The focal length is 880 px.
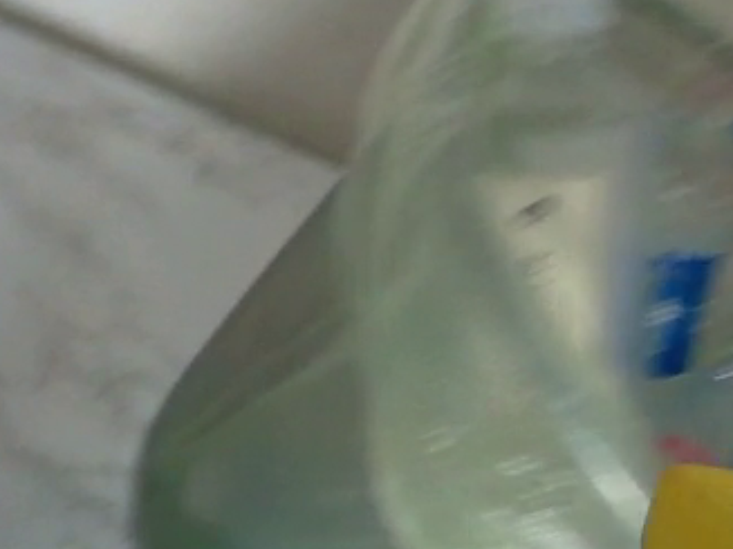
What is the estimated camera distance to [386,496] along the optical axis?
24.4cm

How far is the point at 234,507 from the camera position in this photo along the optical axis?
1.161 feet

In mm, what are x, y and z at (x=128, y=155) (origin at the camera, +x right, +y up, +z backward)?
(-148, 74, -532)

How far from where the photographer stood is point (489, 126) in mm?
235

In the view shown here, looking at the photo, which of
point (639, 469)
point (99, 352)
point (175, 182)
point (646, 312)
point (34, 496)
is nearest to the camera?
point (639, 469)

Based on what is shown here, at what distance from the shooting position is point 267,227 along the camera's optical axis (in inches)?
22.41

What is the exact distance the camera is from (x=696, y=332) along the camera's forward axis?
297mm

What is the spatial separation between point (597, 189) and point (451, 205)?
0.04 meters

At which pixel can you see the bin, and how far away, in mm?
(471, 440), 213 mm

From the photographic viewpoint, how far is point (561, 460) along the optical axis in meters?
0.20

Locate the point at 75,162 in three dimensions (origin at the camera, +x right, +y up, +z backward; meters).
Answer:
(-0.173, 0.067, -0.505)

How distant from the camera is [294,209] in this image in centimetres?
59.3

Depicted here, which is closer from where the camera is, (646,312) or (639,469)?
(639,469)

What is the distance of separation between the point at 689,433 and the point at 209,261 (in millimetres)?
317

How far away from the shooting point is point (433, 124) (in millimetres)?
237

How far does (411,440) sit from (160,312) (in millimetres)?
286

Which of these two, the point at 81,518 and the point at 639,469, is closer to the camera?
the point at 639,469

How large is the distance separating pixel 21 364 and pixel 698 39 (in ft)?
1.13
